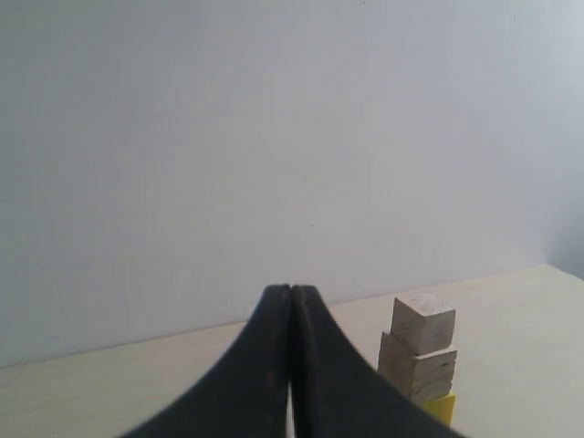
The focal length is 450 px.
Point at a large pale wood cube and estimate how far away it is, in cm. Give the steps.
Location: (422, 323)
Edges: (392, 319), (454, 328)
Size in the image = sqrt((454 - 392)**2 + (328 - 319)**2) = 63 px
True size ~ 5.6 cm
Distance = focal length * true size / size in the image = 450 * 5.6 / 63 = 40.0 cm
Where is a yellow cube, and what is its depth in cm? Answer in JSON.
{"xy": [441, 408], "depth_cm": 42.9}
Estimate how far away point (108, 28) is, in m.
0.549
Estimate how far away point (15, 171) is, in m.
0.560
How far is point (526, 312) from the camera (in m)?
0.854
